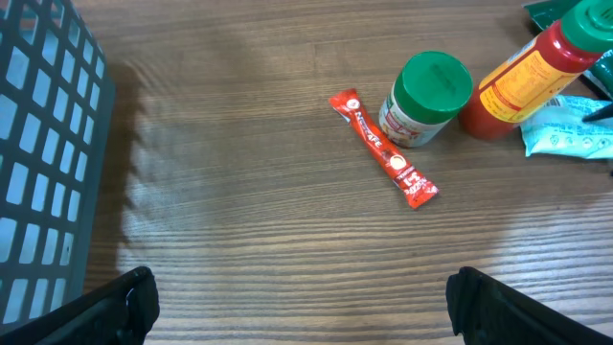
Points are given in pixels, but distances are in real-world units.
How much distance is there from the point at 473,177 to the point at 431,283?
12.6cm

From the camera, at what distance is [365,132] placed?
343 mm

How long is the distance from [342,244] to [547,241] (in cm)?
21.7

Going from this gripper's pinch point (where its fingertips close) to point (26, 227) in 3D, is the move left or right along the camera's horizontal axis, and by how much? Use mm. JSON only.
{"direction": "left", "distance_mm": 190}

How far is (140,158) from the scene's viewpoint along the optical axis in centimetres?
33.9

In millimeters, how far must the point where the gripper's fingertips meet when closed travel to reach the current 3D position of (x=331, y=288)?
223

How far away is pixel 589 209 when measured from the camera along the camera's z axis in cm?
33.5

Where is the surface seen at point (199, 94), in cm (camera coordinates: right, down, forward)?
(-12.7, -9.3, 36.6)

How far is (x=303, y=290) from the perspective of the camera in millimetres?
302

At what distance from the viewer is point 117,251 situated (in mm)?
308

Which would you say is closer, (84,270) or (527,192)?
(84,270)

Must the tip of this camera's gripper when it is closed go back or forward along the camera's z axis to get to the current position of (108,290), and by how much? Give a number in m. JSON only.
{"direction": "back", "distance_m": 0.020}

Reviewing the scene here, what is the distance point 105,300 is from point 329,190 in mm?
271

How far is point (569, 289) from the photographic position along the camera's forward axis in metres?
0.309

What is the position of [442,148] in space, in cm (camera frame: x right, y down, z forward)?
(15.3, -2.9, 35.3)

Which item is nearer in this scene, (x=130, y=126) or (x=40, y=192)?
(x=40, y=192)

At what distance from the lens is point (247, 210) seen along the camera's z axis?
0.324 metres

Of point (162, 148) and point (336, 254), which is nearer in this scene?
point (336, 254)

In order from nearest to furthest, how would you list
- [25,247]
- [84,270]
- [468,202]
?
[25,247] → [84,270] → [468,202]

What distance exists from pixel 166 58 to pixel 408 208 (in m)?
0.336

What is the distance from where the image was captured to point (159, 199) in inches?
12.80

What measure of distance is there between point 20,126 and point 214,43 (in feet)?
0.784

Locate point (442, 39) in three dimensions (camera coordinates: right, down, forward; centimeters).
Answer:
(17.5, -17.4, 40.1)

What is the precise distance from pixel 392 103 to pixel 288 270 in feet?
0.639

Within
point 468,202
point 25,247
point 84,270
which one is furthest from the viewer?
point 468,202

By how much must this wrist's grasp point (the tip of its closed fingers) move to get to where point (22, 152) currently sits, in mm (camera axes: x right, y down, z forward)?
(-189, -48, 110)

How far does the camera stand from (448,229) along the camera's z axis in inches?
12.76
